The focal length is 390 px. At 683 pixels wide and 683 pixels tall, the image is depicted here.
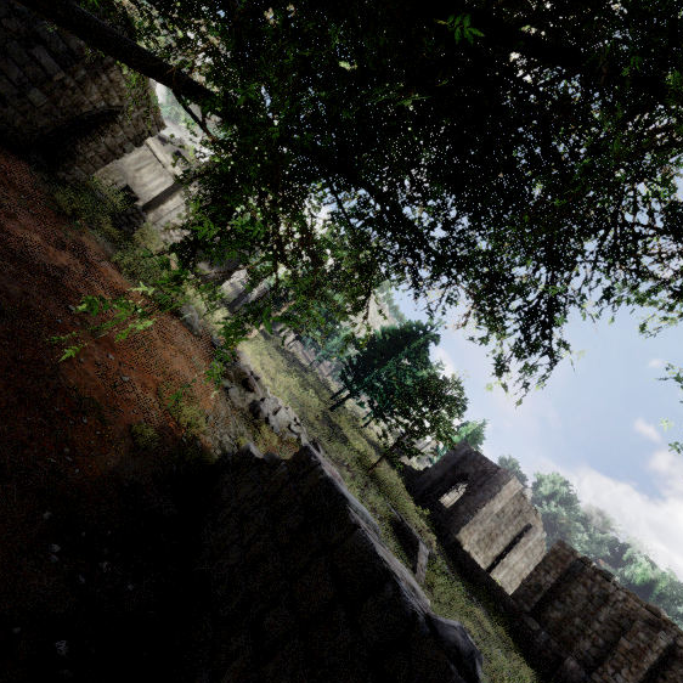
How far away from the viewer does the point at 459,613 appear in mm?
14821

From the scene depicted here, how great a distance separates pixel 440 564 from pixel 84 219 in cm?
1930

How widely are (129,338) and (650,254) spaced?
9.01 m

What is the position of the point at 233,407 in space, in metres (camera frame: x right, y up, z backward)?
(-3.07, -1.95, -11.37)

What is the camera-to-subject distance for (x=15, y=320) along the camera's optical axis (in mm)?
5980

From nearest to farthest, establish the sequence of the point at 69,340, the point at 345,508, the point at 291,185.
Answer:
the point at 291,185 < the point at 345,508 < the point at 69,340

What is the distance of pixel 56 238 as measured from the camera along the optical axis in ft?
32.2

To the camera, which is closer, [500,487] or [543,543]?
[500,487]

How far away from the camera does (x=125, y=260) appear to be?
1176 centimetres

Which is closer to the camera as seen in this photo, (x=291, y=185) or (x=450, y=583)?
(x=291, y=185)

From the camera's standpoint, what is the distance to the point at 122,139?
1518 cm

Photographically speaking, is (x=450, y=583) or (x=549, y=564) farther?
(x=549, y=564)

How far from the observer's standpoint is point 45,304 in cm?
694

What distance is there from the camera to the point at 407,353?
3099 centimetres

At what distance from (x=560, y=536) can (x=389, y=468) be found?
187ft

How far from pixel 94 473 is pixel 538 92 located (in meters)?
6.34

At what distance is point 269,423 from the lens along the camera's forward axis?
12856 mm

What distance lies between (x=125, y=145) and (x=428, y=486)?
28081mm

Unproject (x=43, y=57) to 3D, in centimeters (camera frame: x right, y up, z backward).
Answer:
(-750, 714, -1033)

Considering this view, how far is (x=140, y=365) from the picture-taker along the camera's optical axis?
8.20 metres

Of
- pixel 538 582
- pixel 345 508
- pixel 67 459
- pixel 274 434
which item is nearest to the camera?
pixel 345 508

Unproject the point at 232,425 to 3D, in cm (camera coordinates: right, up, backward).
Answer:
(-288, -230, -1053)

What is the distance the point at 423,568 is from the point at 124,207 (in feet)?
71.8
